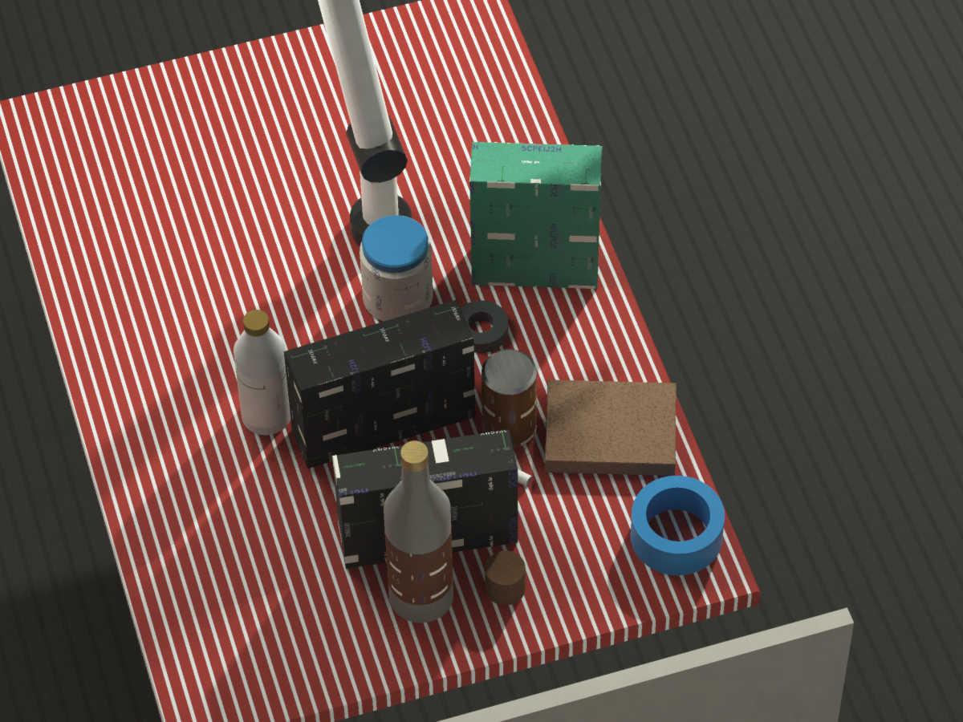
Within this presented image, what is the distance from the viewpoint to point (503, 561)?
12.201ft

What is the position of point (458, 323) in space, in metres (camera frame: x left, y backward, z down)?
(0.027, -3.774, -0.044)

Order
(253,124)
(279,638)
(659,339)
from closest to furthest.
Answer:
(279,638) → (253,124) → (659,339)

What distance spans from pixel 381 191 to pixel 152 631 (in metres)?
0.638

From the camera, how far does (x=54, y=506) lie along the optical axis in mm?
4716

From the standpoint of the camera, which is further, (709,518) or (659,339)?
(659,339)

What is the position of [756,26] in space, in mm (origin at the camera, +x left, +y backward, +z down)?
(-454, -5256, -554)

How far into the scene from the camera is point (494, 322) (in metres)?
3.955

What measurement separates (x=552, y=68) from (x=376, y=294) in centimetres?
135.5

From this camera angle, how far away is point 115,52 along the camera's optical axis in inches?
206.15

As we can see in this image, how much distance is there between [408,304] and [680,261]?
3.627 ft

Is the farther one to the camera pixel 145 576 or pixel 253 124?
pixel 253 124

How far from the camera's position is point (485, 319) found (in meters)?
3.977

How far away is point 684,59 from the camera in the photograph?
5215mm

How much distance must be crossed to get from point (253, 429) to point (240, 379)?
0.310 feet

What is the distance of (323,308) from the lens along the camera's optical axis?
3994mm

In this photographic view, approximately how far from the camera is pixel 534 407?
3824 millimetres
